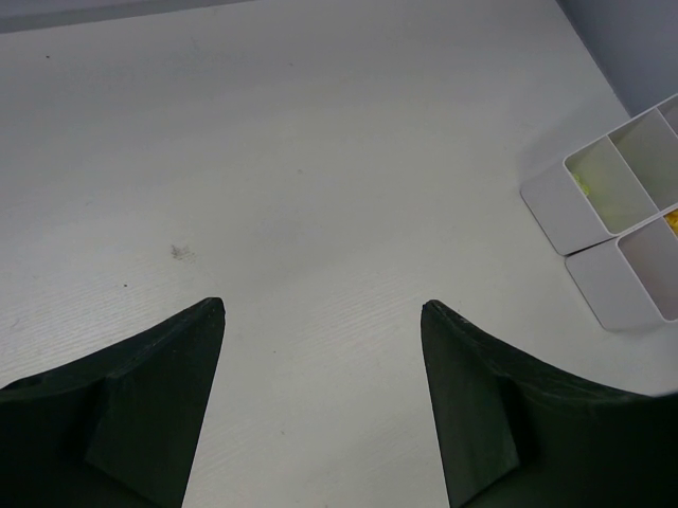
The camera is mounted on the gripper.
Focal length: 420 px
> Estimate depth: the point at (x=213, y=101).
Its depth is about 0.413 m.
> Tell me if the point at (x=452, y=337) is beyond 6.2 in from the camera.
No.
